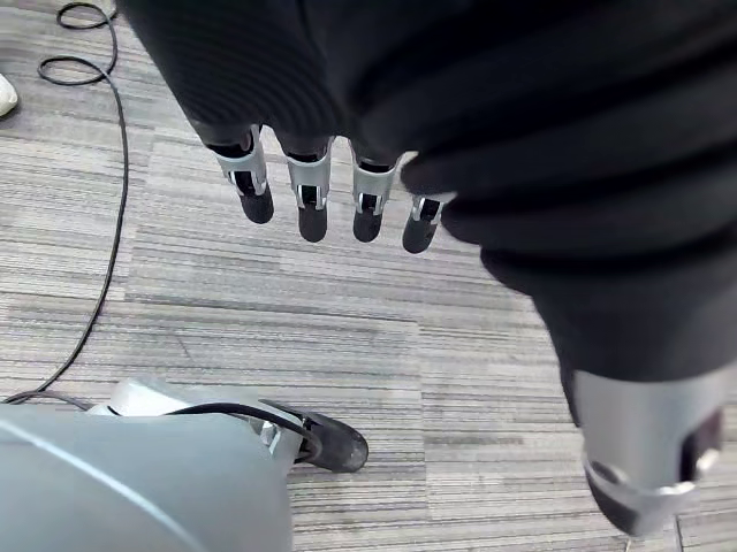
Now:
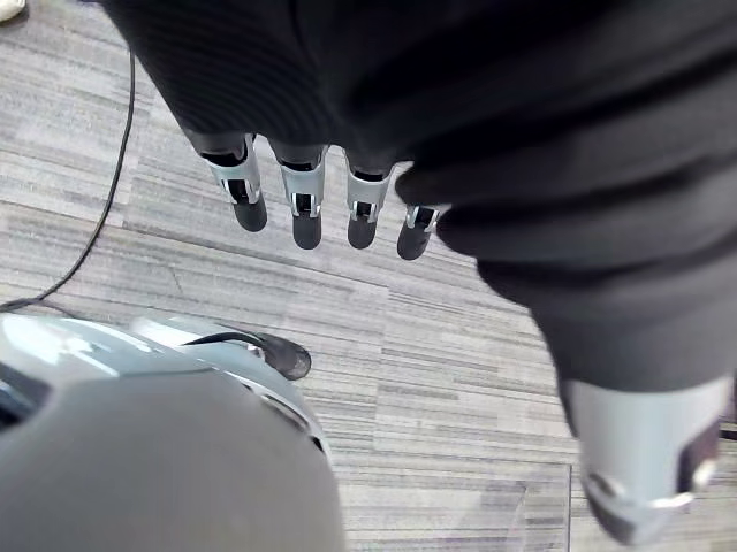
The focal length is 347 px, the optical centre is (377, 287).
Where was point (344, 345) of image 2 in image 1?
[377, 395]
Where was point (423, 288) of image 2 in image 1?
[456, 316]
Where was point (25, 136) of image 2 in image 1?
[22, 222]
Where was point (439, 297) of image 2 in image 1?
[477, 323]
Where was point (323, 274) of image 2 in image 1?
[342, 317]
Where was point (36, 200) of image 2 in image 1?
[35, 286]
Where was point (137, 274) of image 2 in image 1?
[142, 348]
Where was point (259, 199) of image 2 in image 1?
moved
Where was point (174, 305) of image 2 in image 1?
[184, 376]
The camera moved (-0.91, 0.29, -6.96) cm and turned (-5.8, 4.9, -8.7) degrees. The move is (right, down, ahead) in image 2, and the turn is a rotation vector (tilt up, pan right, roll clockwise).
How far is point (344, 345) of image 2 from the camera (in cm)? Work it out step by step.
Match in image 1: (377, 395)
Lens distortion: small
Without the rotation = (377, 395) rotated by (5.8, -4.9, 8.7) degrees = (334, 355)
Shift in x = 334 − 344 = -10 px
Pixels from centre = 334 − 377 = -43 px
Depth = (focal length × move right − pixels from centre × move ahead) ÷ shift = (347 × (-0.91) − (-43) × (-6.96)) ÷ (-10) = (-315.77 − 299.28) ÷ (-10) = -615.05 ÷ (-10) = 61.5 cm
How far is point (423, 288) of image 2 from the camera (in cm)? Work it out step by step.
Match in image 1: (456, 316)
Lens distortion: small
Without the rotation = (456, 316) rotated by (5.8, -4.9, 8.7) degrees = (423, 290)
Shift in y = 290 − 288 = 2 px, too small to triangulate
Depth by eye ≈ 68.2 cm
